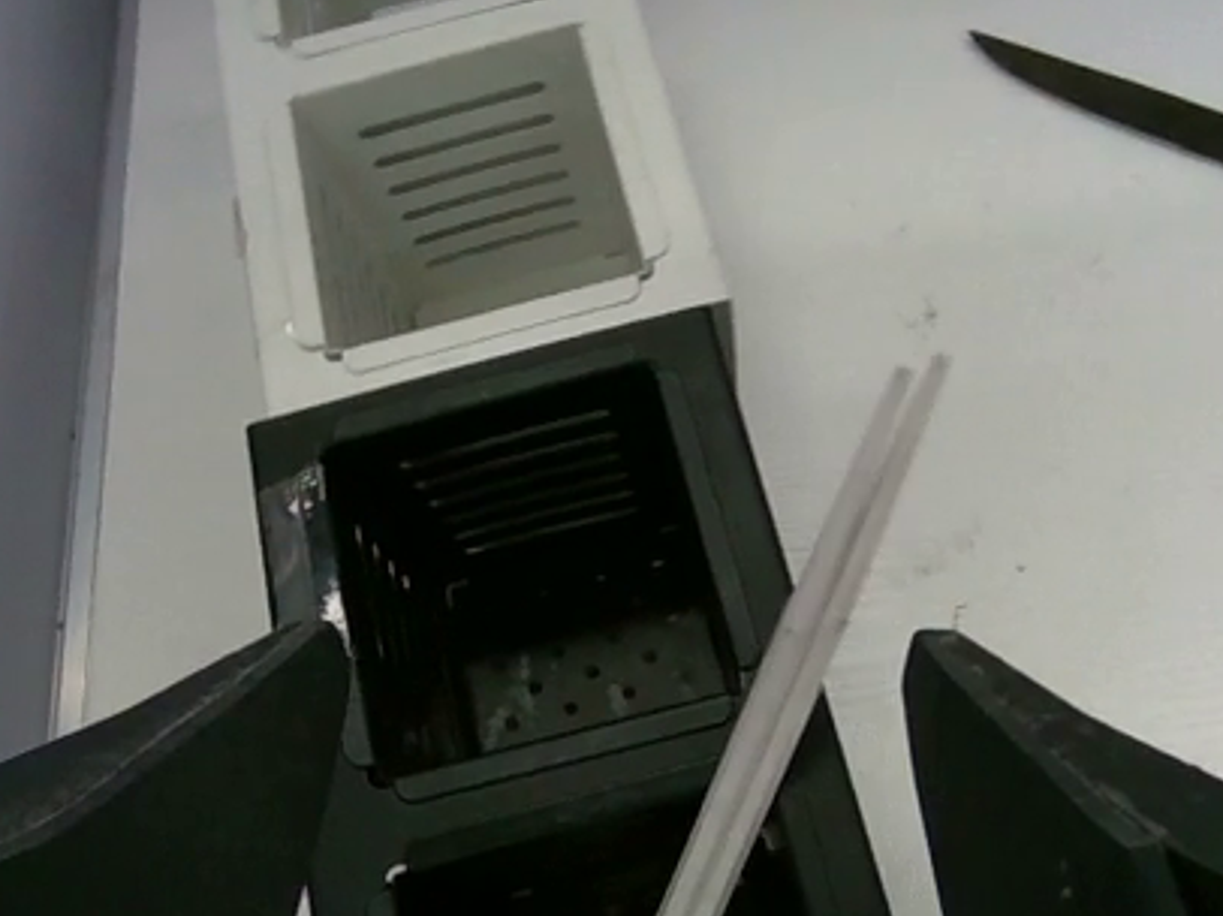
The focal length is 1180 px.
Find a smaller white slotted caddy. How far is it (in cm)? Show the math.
Position in the image: (453, 137)
Endpoints: (230, 117), (642, 27)
Size in the image = √((642 − 230)² + (117 − 27)²) = 422 px
True size ≈ 10.3 cm
Distance from the camera = focal length × true size ÷ size in the image = 1180 × 10.3 ÷ 422 = 28.8 cm
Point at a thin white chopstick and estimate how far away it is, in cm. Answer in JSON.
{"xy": [814, 619], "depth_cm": 19.3}
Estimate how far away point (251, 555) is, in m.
0.39
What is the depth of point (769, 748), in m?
0.21
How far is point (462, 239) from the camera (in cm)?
36.0
